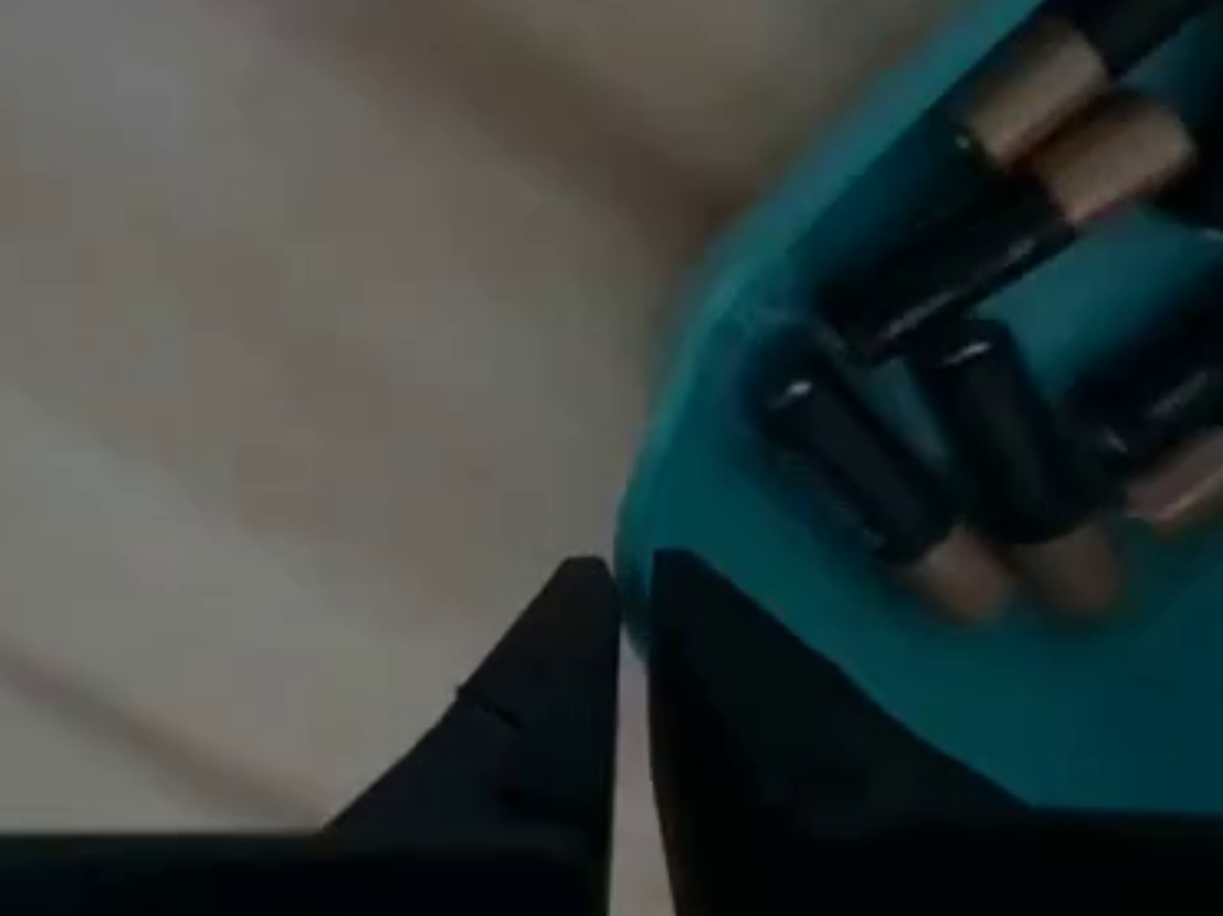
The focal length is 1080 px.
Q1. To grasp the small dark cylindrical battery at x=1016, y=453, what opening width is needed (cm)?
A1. 1.6

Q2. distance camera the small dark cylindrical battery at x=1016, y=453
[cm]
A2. 15.6

